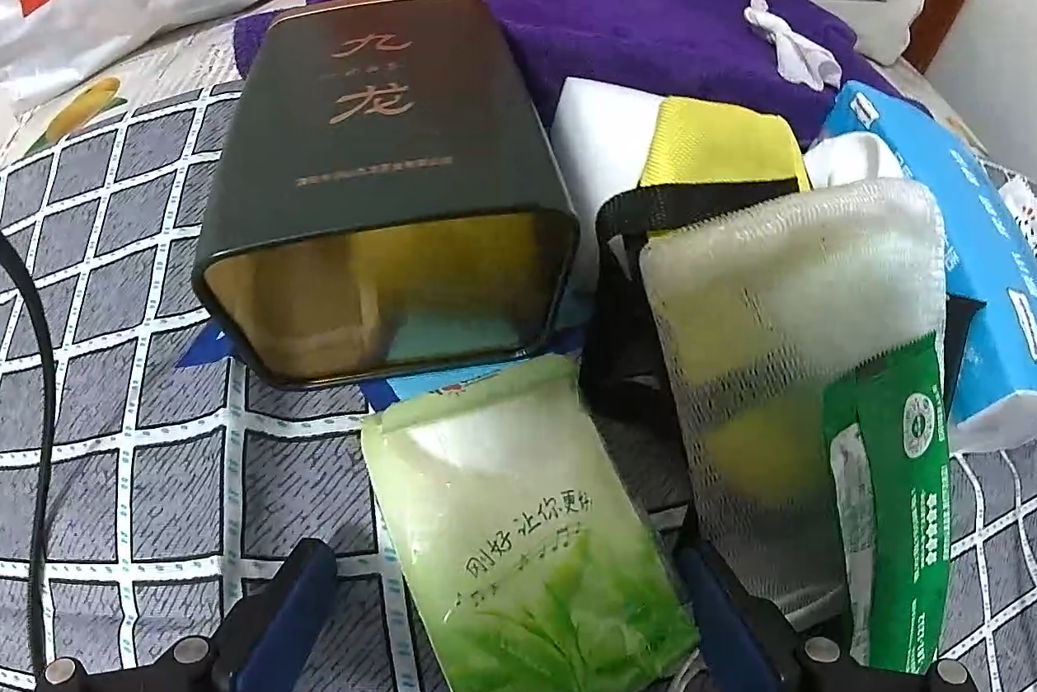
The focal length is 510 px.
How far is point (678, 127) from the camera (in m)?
0.10
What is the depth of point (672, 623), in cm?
9.5
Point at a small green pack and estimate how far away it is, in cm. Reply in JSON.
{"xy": [883, 416], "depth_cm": 9.4}
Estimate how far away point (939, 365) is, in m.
0.10
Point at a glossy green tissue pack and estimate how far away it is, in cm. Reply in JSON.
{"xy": [535, 569], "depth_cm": 9.5}
